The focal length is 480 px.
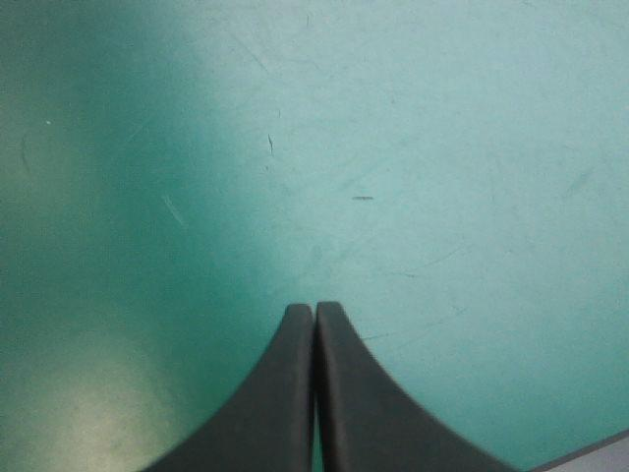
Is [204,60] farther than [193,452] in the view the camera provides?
Yes

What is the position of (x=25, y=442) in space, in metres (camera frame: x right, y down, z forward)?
(-0.115, 0.093, 0.198)

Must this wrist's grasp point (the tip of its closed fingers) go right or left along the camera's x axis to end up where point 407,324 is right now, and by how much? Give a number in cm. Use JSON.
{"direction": "right", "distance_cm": 4.0}

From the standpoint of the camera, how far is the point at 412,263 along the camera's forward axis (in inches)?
8.52

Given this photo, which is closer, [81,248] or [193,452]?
[193,452]

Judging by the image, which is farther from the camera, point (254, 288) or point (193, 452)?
point (254, 288)

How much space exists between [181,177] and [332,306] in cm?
13.7

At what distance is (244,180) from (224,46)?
7.2 cm

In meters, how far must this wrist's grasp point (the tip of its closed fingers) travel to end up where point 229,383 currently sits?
0.099

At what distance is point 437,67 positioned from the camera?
24.3 cm

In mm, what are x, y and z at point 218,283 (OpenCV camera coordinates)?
(-41, 32, 214)

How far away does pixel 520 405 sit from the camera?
201 mm

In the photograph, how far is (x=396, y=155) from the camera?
0.755 feet

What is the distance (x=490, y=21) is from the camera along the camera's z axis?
9.83 inches

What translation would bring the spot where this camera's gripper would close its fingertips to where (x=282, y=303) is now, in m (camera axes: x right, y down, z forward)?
(-0.014, 0.009, 0.092)

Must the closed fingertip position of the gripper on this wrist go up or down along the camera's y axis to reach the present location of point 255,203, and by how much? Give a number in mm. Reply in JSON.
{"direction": "up", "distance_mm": 36}

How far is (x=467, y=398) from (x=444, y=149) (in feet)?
0.362

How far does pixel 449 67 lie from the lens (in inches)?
9.57

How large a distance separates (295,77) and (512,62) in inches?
4.25

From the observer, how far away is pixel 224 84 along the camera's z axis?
24.1 centimetres

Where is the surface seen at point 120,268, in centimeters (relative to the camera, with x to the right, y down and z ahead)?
(-8.4, 2.5, 21.6)

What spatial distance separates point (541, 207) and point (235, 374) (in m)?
0.154

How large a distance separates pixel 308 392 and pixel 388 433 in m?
0.019

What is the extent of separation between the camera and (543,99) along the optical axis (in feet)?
0.780

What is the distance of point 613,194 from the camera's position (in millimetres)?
225
